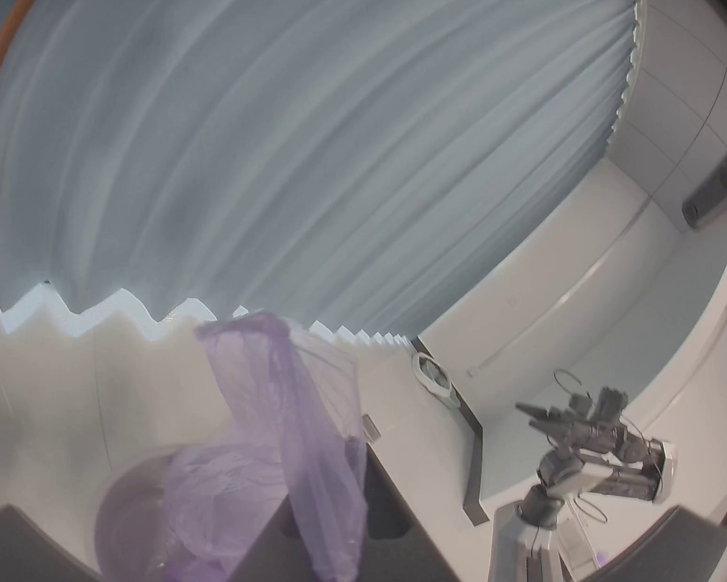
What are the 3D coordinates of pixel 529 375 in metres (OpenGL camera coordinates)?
(1.437, -0.681, -1.784)

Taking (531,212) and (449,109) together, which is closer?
(449,109)

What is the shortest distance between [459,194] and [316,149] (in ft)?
1.908

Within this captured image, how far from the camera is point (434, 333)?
2.185 meters

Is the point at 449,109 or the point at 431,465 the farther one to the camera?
the point at 431,465

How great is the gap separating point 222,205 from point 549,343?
2.341 metres

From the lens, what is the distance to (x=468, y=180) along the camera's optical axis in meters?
0.822

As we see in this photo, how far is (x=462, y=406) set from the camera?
195.7cm

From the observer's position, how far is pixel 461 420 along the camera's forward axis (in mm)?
1789

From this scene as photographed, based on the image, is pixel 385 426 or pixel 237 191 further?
pixel 385 426

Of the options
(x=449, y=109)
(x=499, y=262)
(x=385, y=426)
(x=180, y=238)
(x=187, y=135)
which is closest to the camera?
(x=187, y=135)

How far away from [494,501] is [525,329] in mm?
1412

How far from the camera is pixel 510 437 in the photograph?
1.351 m

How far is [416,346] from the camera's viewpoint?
7.329ft

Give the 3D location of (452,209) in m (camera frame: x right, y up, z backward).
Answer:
(0.351, 0.322, -0.917)

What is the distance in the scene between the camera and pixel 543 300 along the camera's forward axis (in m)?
1.802

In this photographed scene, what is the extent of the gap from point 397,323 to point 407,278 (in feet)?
1.807

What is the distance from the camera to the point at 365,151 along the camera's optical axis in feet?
1.750

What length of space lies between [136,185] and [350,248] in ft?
1.914

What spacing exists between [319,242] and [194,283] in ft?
1.219

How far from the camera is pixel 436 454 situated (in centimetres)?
111.2

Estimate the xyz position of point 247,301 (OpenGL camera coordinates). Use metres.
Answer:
(-0.374, -0.030, -0.729)

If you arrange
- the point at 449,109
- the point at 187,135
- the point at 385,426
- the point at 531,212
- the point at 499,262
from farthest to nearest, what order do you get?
the point at 499,262, the point at 531,212, the point at 385,426, the point at 449,109, the point at 187,135
